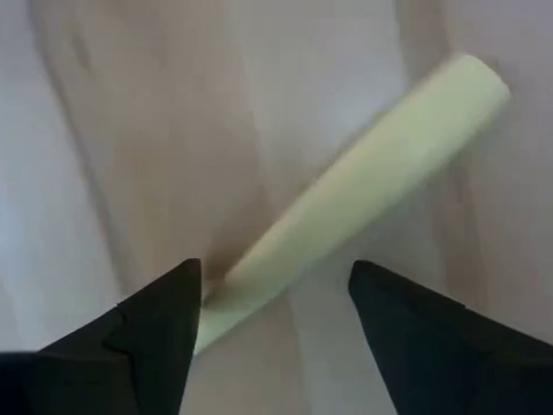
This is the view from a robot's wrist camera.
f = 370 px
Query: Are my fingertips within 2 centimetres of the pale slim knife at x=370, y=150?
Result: No
